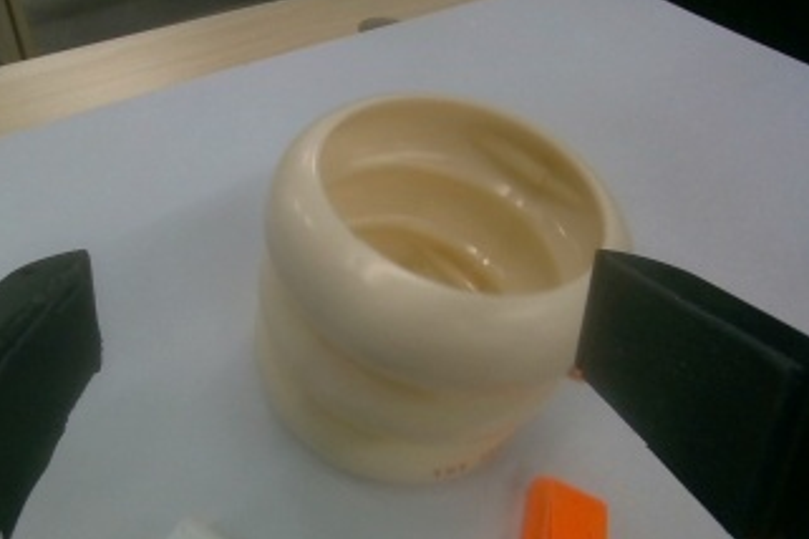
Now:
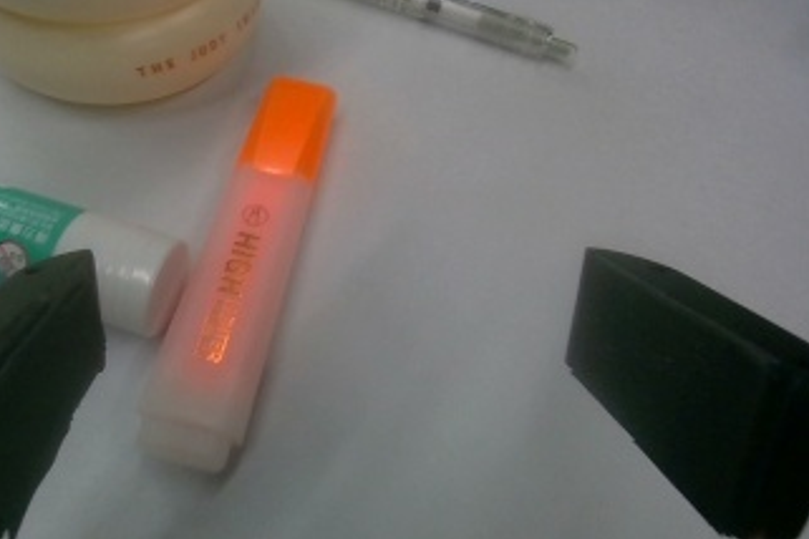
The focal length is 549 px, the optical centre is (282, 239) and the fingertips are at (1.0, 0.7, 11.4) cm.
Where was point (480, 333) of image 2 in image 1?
out of view
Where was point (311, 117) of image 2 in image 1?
[594, 528]
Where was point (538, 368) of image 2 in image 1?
out of view
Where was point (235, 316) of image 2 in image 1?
out of view
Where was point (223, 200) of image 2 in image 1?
out of view
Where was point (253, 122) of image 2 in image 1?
[524, 512]
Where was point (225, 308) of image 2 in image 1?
out of view
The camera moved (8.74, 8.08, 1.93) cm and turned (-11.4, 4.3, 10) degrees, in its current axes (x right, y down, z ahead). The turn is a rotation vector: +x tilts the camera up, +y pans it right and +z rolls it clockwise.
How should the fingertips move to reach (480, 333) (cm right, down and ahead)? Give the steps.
In image 1: out of view, so can't triangulate
Estimated depth ≈ 15.3 cm
Right of the camera = (x − centre x) × depth ÷ focal length = (480 − 282) × 15.3 ÷ 549 = 5.5 cm
Down from the camera = (y − centre y) × depth ÷ focal length = (333 − 239) × 15.3 ÷ 549 = 2.6 cm
From the fingertips = (right, down, depth) − fingertips = (5.5, 2.6, 15.3) − (1.0, 0.7, 11.4) = (4.5, 1.9, 3.9) cm
Between the fingers? no
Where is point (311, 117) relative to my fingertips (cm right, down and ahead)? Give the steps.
In image 1: (594, 528)
Lens distortion: small
Corrected for the turn = (594, 528) rotated by (11.4, -4.3, -10) degrees = (554, 345)
Shift in x = 554 − 311 = 243 px
Pixels from centre = 554 − 282 = 272 px
Depth = (focal length × move right − pixels from centre × move ahead) ÷ shift = (549 × 8.74 − 272 × 1.93) ÷ 243 = (4798.26 − 524.96) ÷ 243 = 4273.3 ÷ 243 = 17.6 cm
Right of the camera = (x − centre x) × depth ÷ focal length = (311 − 282) × 17.6 ÷ 549 = 0.9 cm
Down from the camera = (y − centre y) × depth ÷ focal length = (117 − 239) × 17.6 ÷ 549 = -3.9 cm
From the fingertips = (right, down, depth) − fingertips = (0.9, -3.9, 17.6) − (1.0, 0.7, 11.4) = (-0.1, -4.6, 6.2) cm
Between the fingers? no
